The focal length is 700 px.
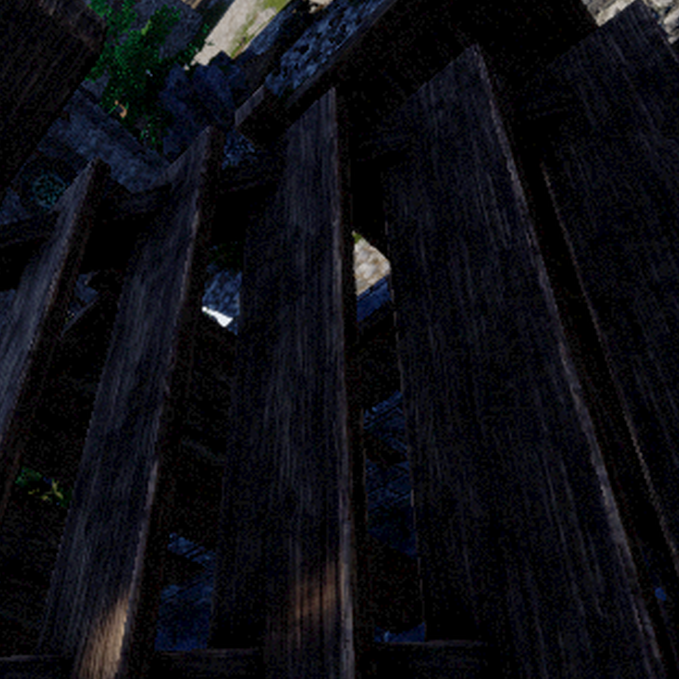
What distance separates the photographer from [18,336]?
69.3 inches

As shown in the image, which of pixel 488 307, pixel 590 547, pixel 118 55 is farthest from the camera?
pixel 118 55

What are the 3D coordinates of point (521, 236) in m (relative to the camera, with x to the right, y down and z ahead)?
(0.35, -0.20, 1.48)

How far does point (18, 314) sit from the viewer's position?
1883 mm

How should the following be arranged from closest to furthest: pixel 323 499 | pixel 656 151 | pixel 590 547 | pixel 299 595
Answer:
1. pixel 590 547
2. pixel 299 595
3. pixel 323 499
4. pixel 656 151

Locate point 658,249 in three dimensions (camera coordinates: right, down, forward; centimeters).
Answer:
(60, -17, 149)

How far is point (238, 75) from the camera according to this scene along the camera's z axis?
23696 mm

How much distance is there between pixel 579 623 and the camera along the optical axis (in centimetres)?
99

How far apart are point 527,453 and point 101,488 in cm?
85

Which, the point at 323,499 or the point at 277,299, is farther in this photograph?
the point at 277,299

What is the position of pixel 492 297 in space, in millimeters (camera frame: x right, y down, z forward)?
(287, -75, 1442)

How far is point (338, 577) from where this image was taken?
107 cm

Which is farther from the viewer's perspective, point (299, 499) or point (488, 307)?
point (488, 307)

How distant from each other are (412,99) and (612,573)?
148 cm

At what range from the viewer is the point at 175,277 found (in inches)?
67.0

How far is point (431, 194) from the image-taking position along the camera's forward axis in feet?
5.80

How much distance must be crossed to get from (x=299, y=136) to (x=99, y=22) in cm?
94

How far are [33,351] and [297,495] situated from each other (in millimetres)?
804

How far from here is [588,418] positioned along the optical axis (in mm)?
1163

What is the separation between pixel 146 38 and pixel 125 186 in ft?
19.9

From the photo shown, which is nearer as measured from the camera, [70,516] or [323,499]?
[323,499]

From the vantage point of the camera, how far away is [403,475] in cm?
453

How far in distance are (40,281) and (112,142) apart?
21.6 metres
